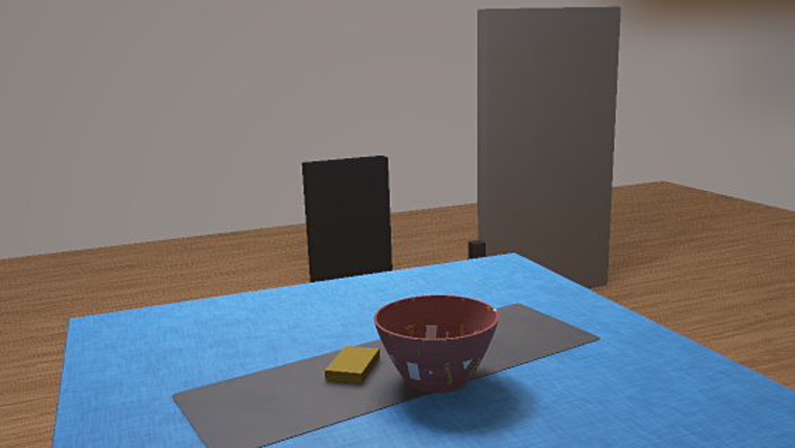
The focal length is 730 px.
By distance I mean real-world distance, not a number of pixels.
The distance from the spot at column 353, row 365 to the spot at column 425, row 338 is 5 inches.
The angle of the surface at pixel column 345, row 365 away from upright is 88°.
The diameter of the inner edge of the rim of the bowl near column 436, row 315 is 7 inches.
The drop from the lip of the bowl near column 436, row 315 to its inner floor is 4 inches.
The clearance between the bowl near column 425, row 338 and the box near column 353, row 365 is 2 inches.
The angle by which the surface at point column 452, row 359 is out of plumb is 22°.
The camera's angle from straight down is 76°.
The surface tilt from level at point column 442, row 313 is 70°.
